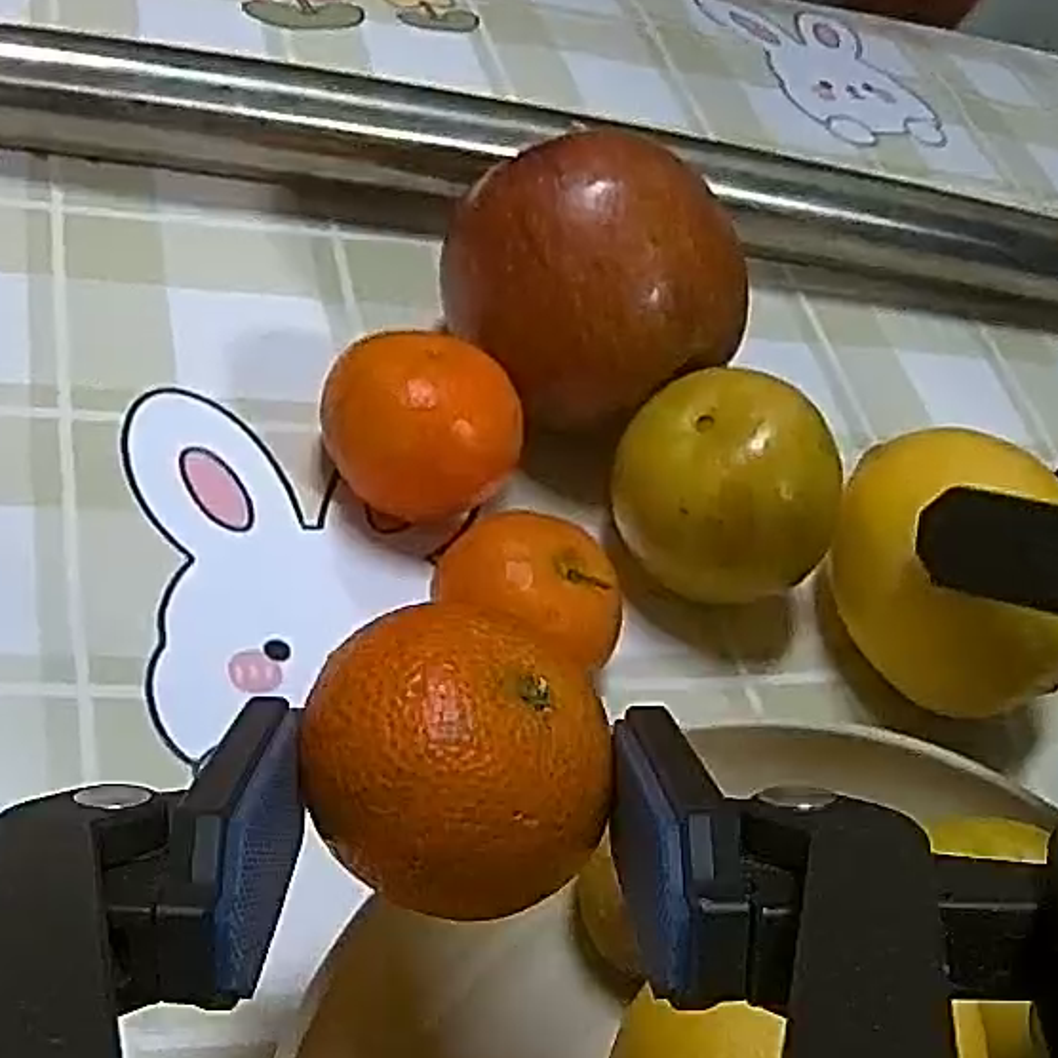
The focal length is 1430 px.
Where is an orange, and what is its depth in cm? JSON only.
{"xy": [457, 748], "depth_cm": 13.7}
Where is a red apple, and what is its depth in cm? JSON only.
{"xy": [594, 259], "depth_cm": 27.3}
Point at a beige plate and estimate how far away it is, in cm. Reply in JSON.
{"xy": [415, 998], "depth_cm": 19.2}
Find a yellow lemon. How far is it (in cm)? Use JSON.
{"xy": [954, 655], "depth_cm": 26.1}
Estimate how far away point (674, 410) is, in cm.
27.0
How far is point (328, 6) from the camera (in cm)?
40.4
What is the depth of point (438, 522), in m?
0.267
